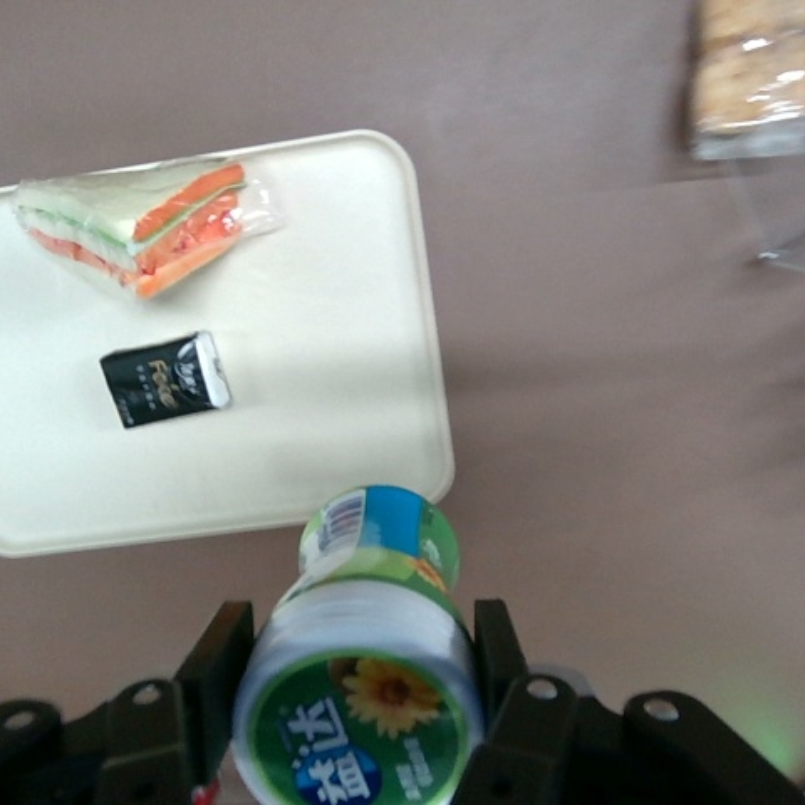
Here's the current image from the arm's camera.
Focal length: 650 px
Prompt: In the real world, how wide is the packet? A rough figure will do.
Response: 5 cm.

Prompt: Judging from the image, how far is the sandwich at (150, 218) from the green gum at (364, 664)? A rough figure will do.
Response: 30 cm.

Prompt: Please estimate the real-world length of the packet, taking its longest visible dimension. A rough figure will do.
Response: 8 cm.

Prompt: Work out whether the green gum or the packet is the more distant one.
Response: The packet.

